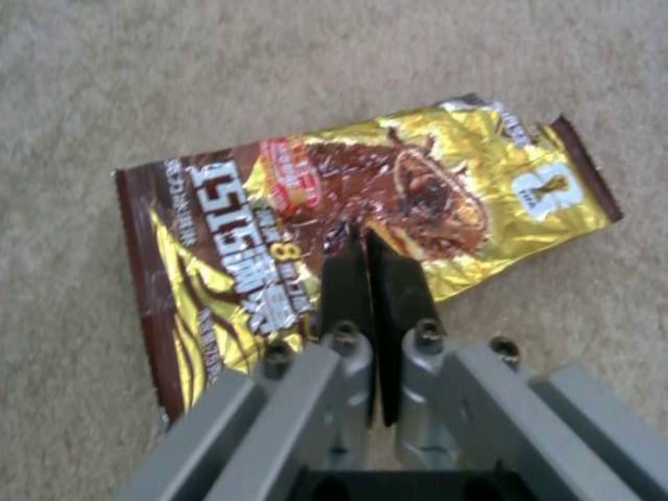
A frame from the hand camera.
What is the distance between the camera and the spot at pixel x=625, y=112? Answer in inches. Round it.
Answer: It's about 8 in away.
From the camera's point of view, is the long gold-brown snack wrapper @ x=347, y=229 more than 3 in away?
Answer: yes
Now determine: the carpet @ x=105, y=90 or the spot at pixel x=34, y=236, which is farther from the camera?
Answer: I think the carpet @ x=105, y=90.
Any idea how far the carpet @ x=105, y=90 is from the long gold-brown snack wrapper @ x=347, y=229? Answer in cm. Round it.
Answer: Somewhere around 12 cm.
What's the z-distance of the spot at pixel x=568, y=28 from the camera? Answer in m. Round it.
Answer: Close to 0.23 m.
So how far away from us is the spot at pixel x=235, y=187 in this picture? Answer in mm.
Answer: The depth is 135 mm.
